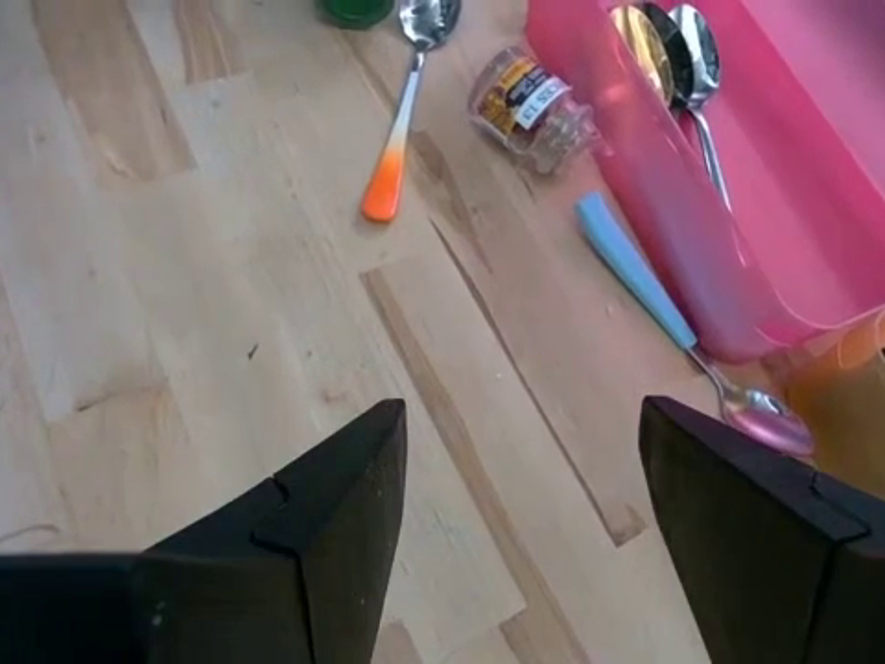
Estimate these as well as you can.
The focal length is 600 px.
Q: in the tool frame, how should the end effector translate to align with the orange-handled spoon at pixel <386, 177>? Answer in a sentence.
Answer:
The alignment correction needed for the orange-handled spoon at pixel <386, 177> in the gripper's own frame is 5.7 centimeters left and 2.2 centimeters up.
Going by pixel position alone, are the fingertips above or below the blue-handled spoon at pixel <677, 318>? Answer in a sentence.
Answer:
In the camera image, the fingertips are below the blue-handled spoon at pixel <677, 318>.
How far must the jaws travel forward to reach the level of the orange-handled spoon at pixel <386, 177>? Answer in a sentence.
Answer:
The along-axis distance from the fingertips to the orange-handled spoon at pixel <386, 177> works out to 20.1 centimeters.
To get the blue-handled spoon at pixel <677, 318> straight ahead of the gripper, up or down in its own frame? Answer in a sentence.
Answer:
In the gripper's frame, the vertical direction toward the blue-handled spoon at pixel <677, 318> is down.
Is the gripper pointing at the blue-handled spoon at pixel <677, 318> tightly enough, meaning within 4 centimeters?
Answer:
no
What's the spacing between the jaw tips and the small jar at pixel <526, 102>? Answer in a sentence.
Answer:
The straight-line distance between the gripper tips and the small jar at pixel <526, 102> is 21.3 centimeters.
